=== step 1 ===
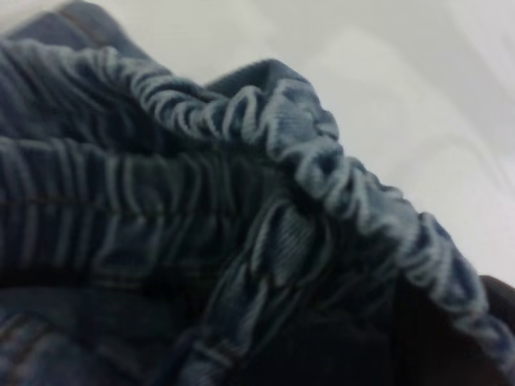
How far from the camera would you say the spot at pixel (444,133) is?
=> approximately 15.4 inches
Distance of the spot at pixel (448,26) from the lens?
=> approximately 16.9 inches
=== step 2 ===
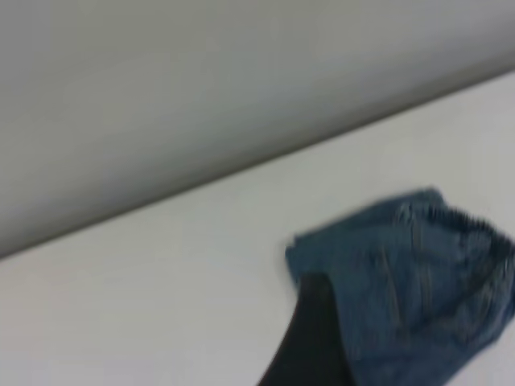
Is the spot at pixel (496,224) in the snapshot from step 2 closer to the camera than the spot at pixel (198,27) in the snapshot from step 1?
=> no
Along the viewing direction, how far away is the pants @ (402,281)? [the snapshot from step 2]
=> approximately 23.5 inches
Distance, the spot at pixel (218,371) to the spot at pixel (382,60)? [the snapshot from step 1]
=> approximately 13.3 inches
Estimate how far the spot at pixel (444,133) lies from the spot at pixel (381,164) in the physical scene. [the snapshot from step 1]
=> approximately 3.1 inches
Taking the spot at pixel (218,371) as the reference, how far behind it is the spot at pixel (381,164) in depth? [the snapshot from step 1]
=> approximately 10.4 inches
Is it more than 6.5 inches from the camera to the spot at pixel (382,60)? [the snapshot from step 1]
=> yes
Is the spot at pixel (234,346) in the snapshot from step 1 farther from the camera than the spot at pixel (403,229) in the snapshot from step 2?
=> no
